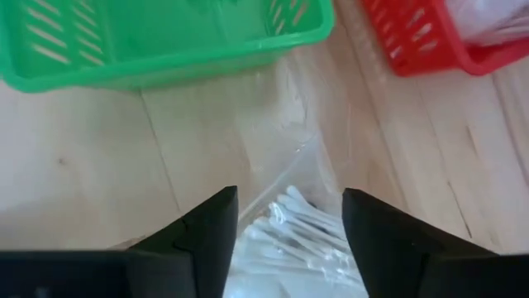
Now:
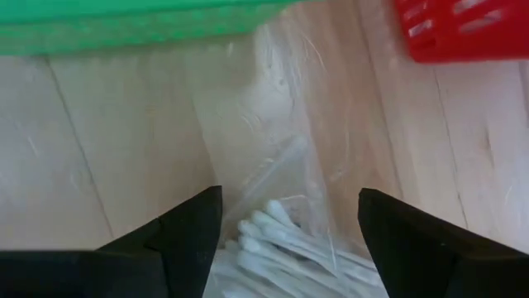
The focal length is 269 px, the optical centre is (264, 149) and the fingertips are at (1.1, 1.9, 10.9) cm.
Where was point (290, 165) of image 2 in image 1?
[305, 159]
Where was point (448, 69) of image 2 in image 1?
[428, 81]
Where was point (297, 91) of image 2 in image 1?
[308, 103]
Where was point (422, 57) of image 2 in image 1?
[401, 72]
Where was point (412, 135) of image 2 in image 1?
[403, 132]
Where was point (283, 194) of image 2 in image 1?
[302, 179]
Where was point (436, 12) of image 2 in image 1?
[403, 40]
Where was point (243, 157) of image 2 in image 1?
[271, 154]
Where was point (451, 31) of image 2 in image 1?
[414, 52]
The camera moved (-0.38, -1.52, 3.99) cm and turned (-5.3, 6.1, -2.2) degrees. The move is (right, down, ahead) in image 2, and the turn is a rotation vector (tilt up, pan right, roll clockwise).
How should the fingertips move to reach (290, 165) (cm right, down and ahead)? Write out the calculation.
Same point in image 1: (305, 159)
Lens distortion: small
Without the rotation = (305, 159) rotated by (5.3, -6.1, 2.2) degrees = (276, 135)
Shift in y = 135 - 165 = -30 px
Pixels from centre = 135 - 149 = -14 px
Depth = (focal length · move down - pixels from centre · move ahead) / shift = (269 · (-1.52) - (-14) · 3.99) / (-30) = (-408.88 - (-55.86)) / (-30) = -353.02 / (-30) = 11.8 cm
Right of the camera = (x - centre x) · depth / focal length = (290 - 264) · 11.8 / 269 = 1.1 cm
Down from the camera = (y - centre y) · depth / focal length = (165 - 149) · 11.8 / 269 = 0.7 cm
From the fingertips = (right, down, depth) - fingertips = (1.1, 0.7, 11.8) - (1.1, 1.9, 10.9) = (0.0, -1.2, 0.9) cm
Would closing now pinch that exact spot? maybe
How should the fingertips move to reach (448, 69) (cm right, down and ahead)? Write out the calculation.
Same point in image 1: (428, 81)
Lens distortion: small
Without the rotation = (428, 81) rotated by (5.3, -6.1, 2.2) degrees = (397, 64)
Shift in x = 397 - 448 = -51 px
Pixels from centre = 397 - 264 = 133 px
Depth = (focal length · move right - pixels from centre · move ahead) / shift = (269 · (-0.38) - 133 · 3.99) / (-51) = (-102.22 - 530.67) / (-51) = -632.89 / (-51) = 12.4 cm
Right of the camera ≈ 8.6 cm
Down from the camera ≈ -3.8 cm
From the fingertips = (right, down, depth) - fingertips = (8.6, -3.8, 12.4) - (1.1, 1.9, 10.9) = (7.5, -5.7, 1.5) cm
Would closing now pinch that exact spot? no
